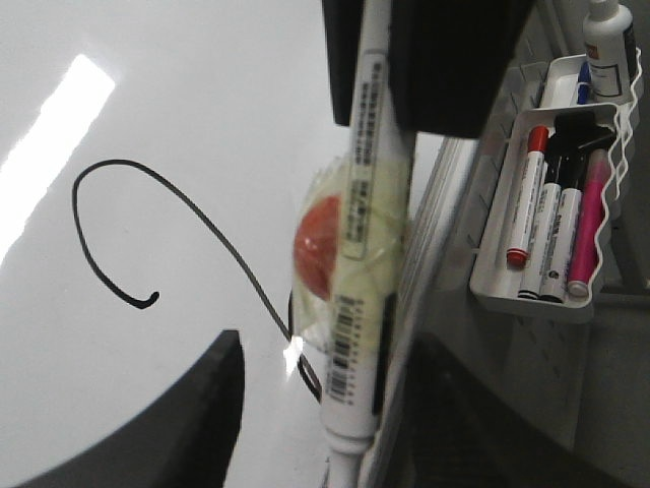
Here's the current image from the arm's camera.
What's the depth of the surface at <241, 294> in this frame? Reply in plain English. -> As far as I can tell, the surface at <241, 294> is 22.1 centimeters from the camera.
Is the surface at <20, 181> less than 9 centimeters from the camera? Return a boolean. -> False
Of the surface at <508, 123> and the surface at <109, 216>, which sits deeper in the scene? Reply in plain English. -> Depth comparison of the surface at <508, 123> and the surface at <109, 216>: the farther is the surface at <508, 123>.
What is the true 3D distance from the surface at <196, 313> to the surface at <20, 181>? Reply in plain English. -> In the real scene, the surface at <196, 313> and the surface at <20, 181> are separated by 9.6 centimeters, point to point.
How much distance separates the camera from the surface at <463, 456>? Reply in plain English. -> Relative to the camera, the surface at <463, 456> sits at a depth of 7.7 centimeters.
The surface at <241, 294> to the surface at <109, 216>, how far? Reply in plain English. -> From the surface at <241, 294> to the surface at <109, 216> it is 6.8 centimeters.
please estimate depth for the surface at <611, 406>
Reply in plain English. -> In camera coordinates, the surface at <611, 406> has a depth of 96.9 centimeters.
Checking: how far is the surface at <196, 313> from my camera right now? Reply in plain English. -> The image puts the surface at <196, 313> at a depth of 21.4 centimeters.
